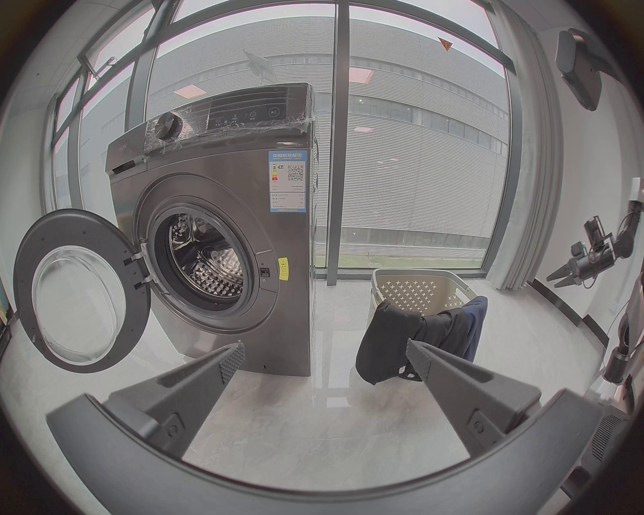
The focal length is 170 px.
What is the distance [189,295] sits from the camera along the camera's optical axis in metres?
0.46

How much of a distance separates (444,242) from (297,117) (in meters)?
1.40

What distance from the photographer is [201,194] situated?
0.30 meters

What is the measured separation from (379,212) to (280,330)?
37.69 inches

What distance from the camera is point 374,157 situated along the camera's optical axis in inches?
37.44

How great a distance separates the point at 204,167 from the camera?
27.3 cm

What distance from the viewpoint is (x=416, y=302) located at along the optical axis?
70.1 centimetres

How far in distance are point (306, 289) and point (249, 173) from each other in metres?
0.27

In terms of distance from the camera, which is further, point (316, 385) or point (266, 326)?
point (316, 385)

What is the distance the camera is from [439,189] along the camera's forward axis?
40.54 inches

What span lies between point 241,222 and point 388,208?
1000 mm

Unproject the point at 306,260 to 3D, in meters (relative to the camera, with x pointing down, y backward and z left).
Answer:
(0.006, -0.355, 0.032)

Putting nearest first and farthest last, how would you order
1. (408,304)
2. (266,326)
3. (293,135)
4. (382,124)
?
1. (293,135)
2. (266,326)
3. (408,304)
4. (382,124)

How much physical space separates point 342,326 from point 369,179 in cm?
87.1

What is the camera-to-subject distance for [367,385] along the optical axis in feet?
1.80

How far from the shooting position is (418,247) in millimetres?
1216

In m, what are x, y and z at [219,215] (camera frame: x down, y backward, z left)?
(-0.087, -0.326, 0.214)

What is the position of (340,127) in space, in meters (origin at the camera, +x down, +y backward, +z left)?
(-0.654, -0.752, -0.094)

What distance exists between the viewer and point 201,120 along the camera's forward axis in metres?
0.23

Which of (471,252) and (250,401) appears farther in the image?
(471,252)

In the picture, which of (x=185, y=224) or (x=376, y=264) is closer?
(x=185, y=224)

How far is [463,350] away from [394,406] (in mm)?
302

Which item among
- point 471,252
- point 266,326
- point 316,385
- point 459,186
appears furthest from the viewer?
point 471,252
